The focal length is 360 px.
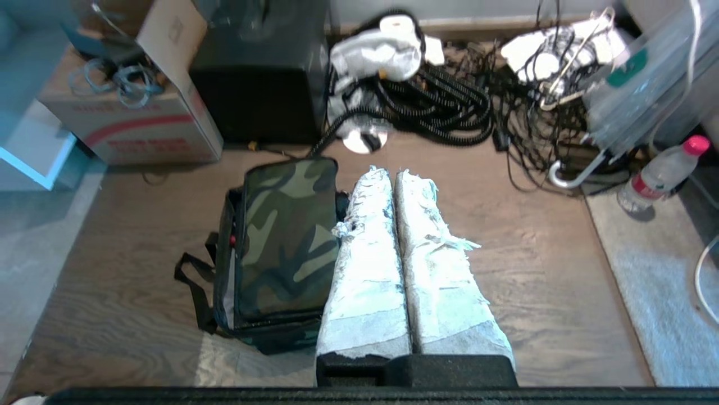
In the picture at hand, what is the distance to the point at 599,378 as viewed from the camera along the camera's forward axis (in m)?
0.620

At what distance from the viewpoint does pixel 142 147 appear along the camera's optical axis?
0.835 metres

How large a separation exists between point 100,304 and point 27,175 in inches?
11.33

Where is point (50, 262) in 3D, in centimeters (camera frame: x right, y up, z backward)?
(-66.6, -12.4, -77.5)

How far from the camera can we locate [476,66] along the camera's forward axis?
100.3 centimetres

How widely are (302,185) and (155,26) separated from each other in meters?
0.398

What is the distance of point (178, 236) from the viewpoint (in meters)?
0.797

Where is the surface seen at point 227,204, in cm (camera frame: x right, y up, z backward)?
(-24.2, 0.1, -66.1)

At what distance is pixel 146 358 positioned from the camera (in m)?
0.672

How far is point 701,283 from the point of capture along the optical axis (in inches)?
27.37

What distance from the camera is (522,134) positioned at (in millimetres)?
884

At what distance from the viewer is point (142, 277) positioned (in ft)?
2.467

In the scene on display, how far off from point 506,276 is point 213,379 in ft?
1.911

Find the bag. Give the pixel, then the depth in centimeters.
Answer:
[283, 237], 60.2 centimeters

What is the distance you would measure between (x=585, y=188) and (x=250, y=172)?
28.24 inches
